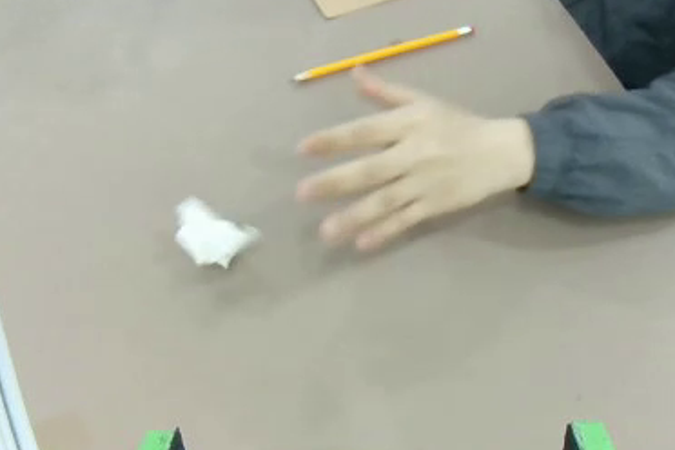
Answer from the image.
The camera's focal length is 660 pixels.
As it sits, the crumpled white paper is 1.6 centimetres tall.
